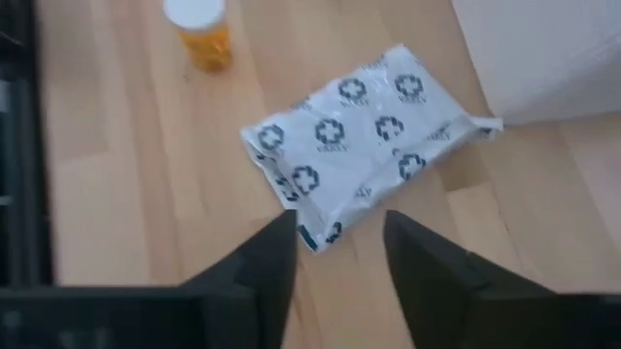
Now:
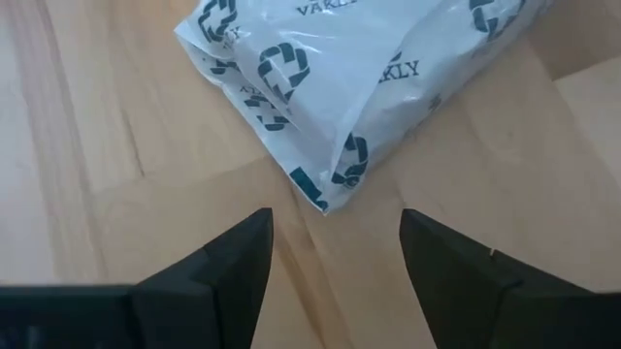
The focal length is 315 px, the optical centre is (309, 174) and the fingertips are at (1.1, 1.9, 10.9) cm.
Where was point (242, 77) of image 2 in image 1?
[276, 167]
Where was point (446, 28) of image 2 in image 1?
[386, 174]
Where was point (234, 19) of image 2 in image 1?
[282, 144]
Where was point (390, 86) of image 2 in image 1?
[356, 199]
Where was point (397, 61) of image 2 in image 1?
[361, 187]
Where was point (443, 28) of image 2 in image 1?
[385, 174]
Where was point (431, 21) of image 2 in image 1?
[380, 170]
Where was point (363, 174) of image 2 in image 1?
[337, 238]
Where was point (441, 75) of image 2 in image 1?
[381, 195]
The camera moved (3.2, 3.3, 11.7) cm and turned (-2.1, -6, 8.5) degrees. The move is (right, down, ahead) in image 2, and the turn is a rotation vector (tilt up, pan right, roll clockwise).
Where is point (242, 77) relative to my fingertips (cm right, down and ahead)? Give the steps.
Match in image 1: (276, 167)
Lens distortion: small
Without the rotation = (276, 167) rotated by (2.1, 6, -8.5) degrees = (307, 158)
Disparity in y = 158 − 77 = 81 px
Pixels from centre = 158 − 174 = -16 px
Depth = (focal length × move down − pixels from centre × move ahead) ÷ disparity = (315 × 3.3 − (-16) × 11.7) ÷ 81 = (1039.5 − (-187.2)) ÷ 81 = 1226.7 ÷ 81 = 15.1 cm
Right of the camera = (x − centre x) × depth ÷ focal length = (242 − 309) × 15.1 ÷ 315 = -3.2 cm
Down from the camera = (y − centre y) × depth ÷ focal length = (77 − 174) × 15.1 ÷ 315 = -4.6 cm
Offset = (right, down, depth) − fingertips = (-3.2, -4.6, 15.1) − (1.1, 1.9, 10.9) = (-4.3, -6.5, 4.2) cm
If I closed now, would that point be between the fingertips? no
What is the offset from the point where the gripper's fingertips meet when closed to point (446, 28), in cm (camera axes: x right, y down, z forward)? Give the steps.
Match in image 1: (386, 174)
Lens distortion: small
Without the rotation = (386, 174) rotated by (2.1, 6, -8.5) degrees = (420, 148)
Disparity in y = 148 − 28 = 120 px
Pixels from centre = 148 − 174 = -26 px
Depth = (focal length × move down − pixels from centre × move ahead) ÷ disparity = (315 × 3.3 − (-26) × 11.7) ÷ 120 = (1039.5 − (-304.2)) ÷ 120 = 1343.7 ÷ 120 = 11.2 cm
Right of the camera = (x − centre x) × depth ÷ focal length = (446 − 309) × 11.2 ÷ 315 = 4.9 cm
Down from the camera = (y − centre y) × depth ÷ focal length = (28 − 174) × 11.2 ÷ 315 = -5.2 cm
Offset = (right, down, depth) − fingertips = (4.9, -5.2, 11.2) − (1.1, 1.9, 10.9) = (3.8, -7.1, 0.3) cm
If I closed now, would that point be between the fingertips? no
